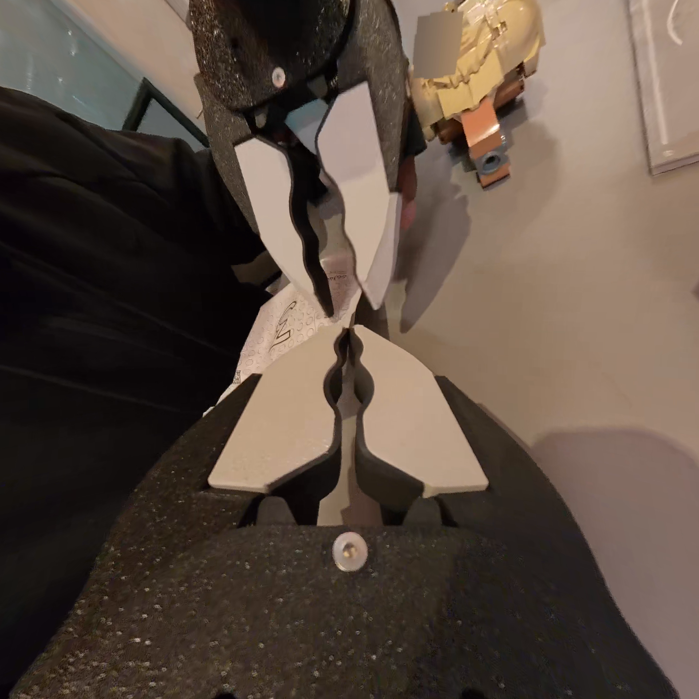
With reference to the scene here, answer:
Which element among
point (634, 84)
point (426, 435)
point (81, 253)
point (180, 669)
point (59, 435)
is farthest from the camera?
point (81, 253)

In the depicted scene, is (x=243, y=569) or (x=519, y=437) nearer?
(x=243, y=569)

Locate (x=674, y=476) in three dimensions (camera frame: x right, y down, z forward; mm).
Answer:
(103, 40, 93)

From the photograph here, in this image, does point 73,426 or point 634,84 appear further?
point 73,426

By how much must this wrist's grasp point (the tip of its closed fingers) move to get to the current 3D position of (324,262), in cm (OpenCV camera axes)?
(-1.9, -5.7, 8.0)

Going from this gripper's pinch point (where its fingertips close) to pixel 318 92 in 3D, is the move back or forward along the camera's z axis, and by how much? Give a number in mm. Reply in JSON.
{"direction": "back", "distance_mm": 23}

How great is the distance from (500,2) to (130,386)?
32.7 cm

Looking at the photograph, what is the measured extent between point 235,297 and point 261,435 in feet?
0.894

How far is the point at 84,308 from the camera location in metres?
0.212

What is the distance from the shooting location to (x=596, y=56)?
0.179 m

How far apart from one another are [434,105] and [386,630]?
0.782ft

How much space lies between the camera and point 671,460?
95 millimetres

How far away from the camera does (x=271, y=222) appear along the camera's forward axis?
14.9 cm

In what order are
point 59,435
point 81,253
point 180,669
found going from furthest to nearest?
point 81,253 > point 59,435 > point 180,669

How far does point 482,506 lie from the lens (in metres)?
0.061

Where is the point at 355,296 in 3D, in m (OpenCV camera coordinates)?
(0.004, -0.031, 0.170)

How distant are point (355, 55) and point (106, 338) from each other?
0.232m

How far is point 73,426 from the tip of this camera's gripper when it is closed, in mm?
194

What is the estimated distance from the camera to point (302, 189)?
5.81 inches

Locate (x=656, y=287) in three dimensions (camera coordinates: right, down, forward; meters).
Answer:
(0.121, -0.024, 0.115)

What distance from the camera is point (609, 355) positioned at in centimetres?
11.6

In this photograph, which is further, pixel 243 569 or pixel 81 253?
pixel 81 253

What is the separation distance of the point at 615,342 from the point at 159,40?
10.823ft

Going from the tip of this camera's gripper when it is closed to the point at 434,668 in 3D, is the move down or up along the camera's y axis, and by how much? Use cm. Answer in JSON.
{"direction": "down", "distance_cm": 5.1}

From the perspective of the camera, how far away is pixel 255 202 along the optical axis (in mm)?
148

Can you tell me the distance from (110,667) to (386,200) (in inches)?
5.74

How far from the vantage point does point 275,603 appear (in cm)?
4.4
